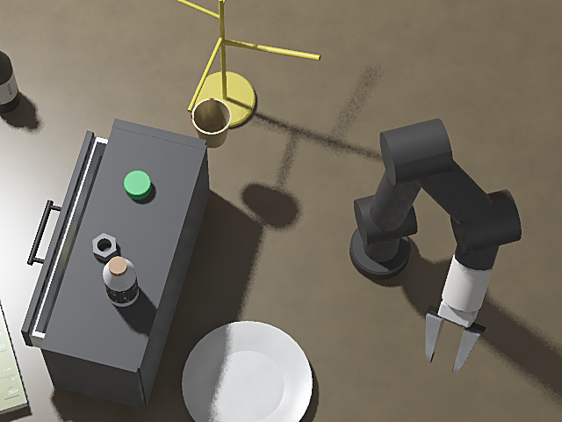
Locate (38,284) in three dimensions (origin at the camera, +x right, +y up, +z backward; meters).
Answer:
(-0.410, -0.124, -3.117)

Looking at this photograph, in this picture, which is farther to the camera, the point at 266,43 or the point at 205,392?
the point at 266,43

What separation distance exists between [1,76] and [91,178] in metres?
0.26

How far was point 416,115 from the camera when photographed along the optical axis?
3459 mm

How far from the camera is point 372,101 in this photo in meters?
3.47

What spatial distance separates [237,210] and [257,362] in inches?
11.62

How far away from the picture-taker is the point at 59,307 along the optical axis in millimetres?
3081

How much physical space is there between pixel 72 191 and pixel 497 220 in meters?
0.77

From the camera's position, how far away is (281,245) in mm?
3356

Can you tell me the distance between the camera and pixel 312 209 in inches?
133.21

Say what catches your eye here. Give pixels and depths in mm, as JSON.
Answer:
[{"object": "plate", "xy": [247, 375], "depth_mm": 3256}, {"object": "cylinder", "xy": [137, 185], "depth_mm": 3144}]

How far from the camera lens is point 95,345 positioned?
3.06 m

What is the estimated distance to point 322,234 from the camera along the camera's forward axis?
3.37 meters

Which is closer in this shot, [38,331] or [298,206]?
[38,331]

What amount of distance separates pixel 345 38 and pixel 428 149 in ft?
2.68

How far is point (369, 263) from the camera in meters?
3.31

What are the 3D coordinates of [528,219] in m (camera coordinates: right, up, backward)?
(0.453, -0.015, -3.381)
